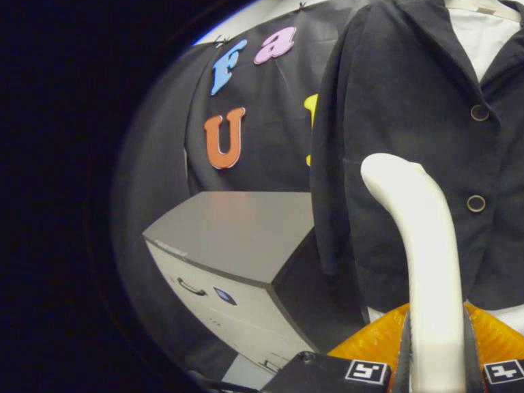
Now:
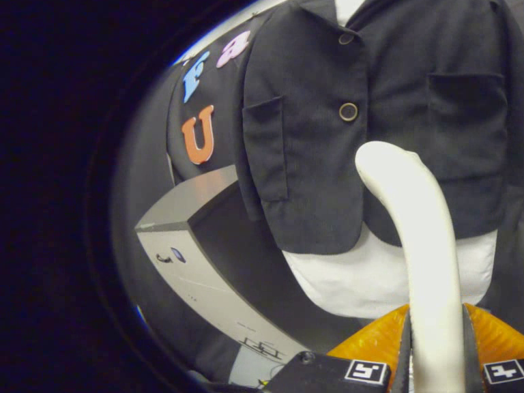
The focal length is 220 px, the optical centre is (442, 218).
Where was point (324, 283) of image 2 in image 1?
hidden
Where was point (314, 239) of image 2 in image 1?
hidden
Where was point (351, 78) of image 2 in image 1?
[483, 168]
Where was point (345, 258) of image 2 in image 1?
hidden
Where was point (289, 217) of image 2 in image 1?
[390, 288]
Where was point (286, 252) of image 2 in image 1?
[370, 313]
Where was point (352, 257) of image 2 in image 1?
hidden
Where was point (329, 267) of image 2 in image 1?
hidden
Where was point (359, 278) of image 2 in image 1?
hidden
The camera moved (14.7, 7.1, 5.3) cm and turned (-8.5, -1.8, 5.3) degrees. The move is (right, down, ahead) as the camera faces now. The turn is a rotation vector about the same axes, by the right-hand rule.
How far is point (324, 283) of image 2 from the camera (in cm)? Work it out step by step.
In image 1: hidden, so can't triangulate
Estimated depth ≈ 29.1 cm
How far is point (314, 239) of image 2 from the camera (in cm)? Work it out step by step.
In image 1: hidden, so can't triangulate
Estimated depth ≈ 25.2 cm
